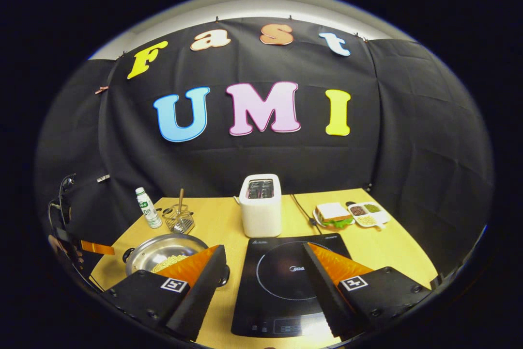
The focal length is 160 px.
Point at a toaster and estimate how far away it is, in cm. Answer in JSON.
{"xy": [261, 190], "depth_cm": 51.5}
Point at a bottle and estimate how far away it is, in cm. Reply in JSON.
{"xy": [147, 206], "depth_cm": 49.2}
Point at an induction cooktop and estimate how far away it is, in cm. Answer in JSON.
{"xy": [276, 287], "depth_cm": 25.8}
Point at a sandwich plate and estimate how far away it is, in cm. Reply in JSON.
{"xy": [330, 226], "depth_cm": 48.4}
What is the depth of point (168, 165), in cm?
78.7
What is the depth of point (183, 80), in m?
0.607
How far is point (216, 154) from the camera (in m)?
0.797
